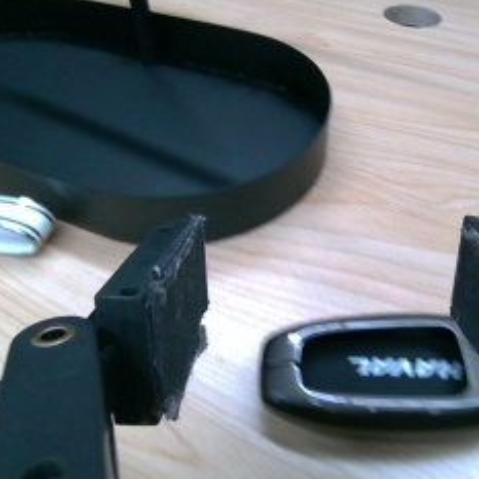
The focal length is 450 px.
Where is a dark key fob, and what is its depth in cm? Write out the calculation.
Location: (387, 371)
Edges: (386, 315), (386, 428)
Size in the image = 428 - 315 = 113 px
Physical size ~ 3.6 cm
Distance = focal length * physical size / size in the image = 450 * 3.6 / 113 = 14.3 cm
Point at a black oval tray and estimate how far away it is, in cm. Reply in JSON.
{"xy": [19, 97], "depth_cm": 27.1}
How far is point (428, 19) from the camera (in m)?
0.379
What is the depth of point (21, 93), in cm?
27.4
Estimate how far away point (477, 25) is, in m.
0.373
